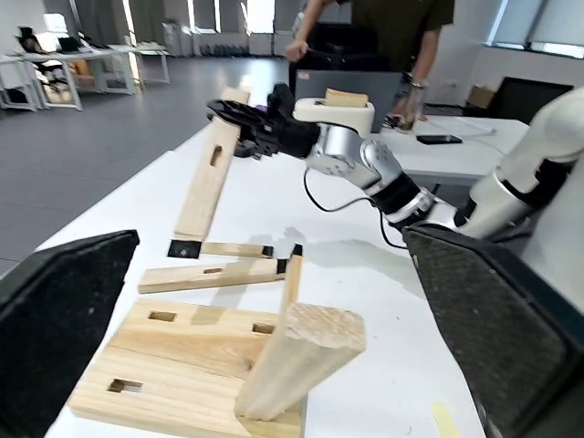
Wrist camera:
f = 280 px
From where the picture was taken, the board near 174,360 is about 0.322m away.
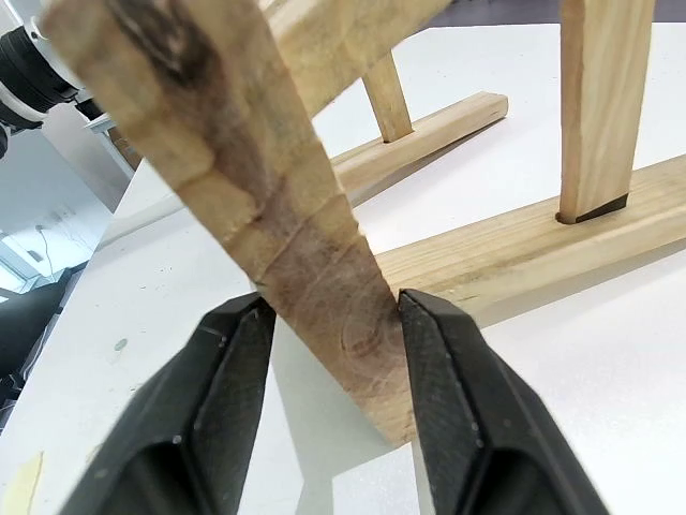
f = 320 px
From where the picture was taken, the surface at 303,247 is about 0.077m away.
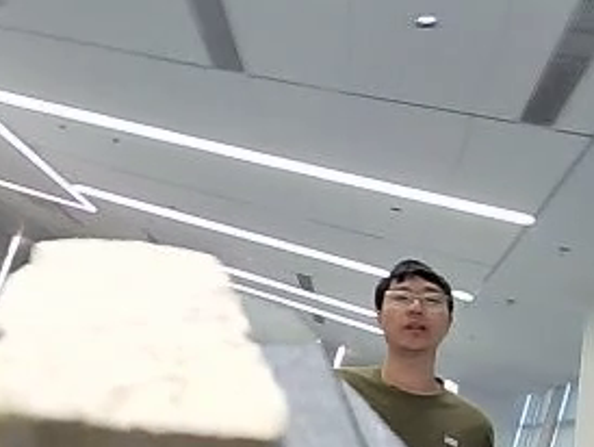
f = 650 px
From where the picture was taken, the wooden leg near 120,339 is about 0.066m away.
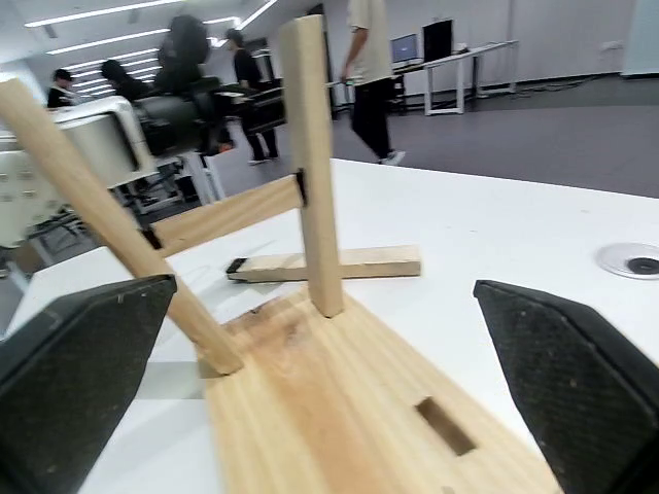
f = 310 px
From where the picture was taken, the surface at 163,107 is about 0.259m away.
